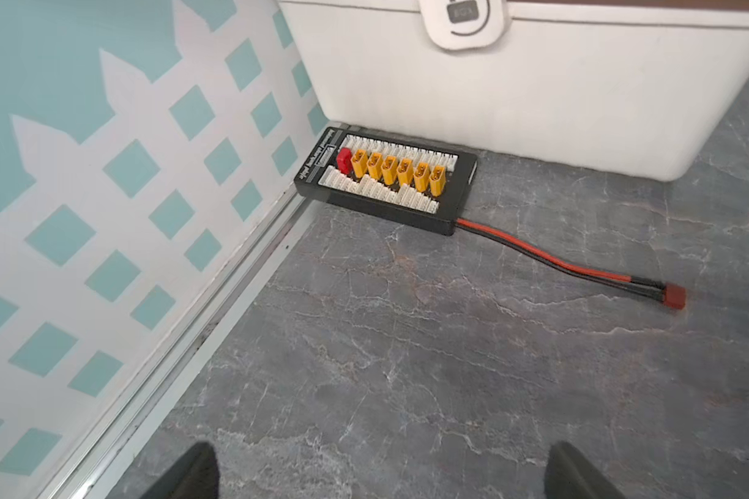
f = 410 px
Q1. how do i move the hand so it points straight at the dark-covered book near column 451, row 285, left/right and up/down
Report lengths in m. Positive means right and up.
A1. not in this picture

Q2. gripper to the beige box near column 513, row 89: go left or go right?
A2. right

